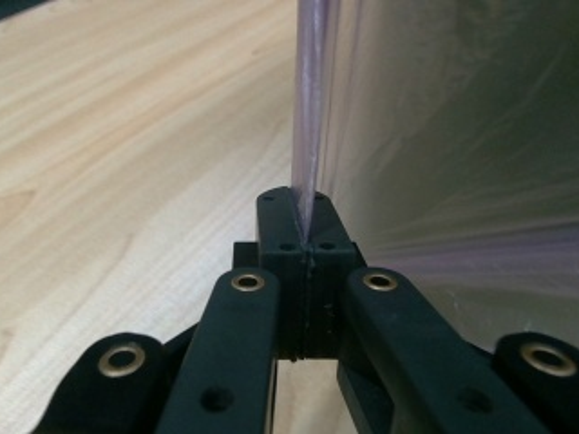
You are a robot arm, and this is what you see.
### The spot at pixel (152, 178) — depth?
Depth: 20.8 centimeters.

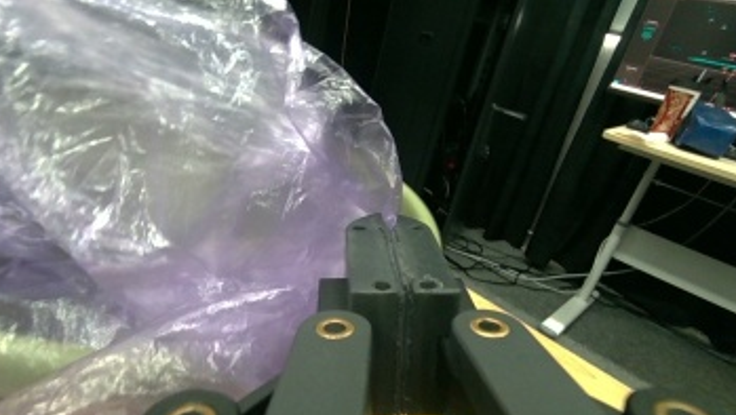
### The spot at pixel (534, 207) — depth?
Depth: 217.6 centimeters.

